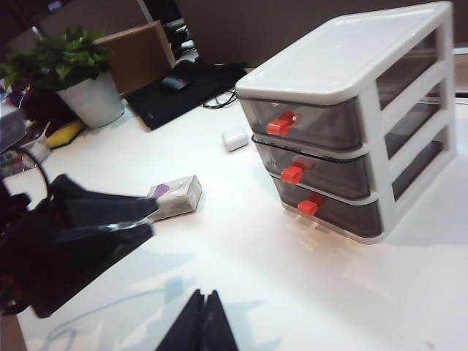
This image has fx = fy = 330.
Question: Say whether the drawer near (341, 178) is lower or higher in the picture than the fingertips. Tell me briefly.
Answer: In the picture, the drawer near (341, 178) appears higher than the fingertips.

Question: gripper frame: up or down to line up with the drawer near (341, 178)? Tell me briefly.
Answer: Move the gripper down.

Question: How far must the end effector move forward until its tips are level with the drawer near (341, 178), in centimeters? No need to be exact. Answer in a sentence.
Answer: In the gripper's forward direction, the gap from the tips to the drawer near (341, 178) measures 19 cm.

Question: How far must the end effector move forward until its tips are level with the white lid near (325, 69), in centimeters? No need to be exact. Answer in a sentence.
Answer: In the gripper's forward direction, the gap from the tips to the white lid near (325, 69) measures 22 cm.

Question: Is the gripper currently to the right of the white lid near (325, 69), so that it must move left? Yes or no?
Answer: no

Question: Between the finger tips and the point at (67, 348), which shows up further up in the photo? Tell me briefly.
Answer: In the photo, the finger tips appear further up.

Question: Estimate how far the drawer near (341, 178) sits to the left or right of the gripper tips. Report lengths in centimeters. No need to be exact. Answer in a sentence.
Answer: The left/right displacement of the drawer near (341, 178) relative to the tool tip is 10 cm to the right.

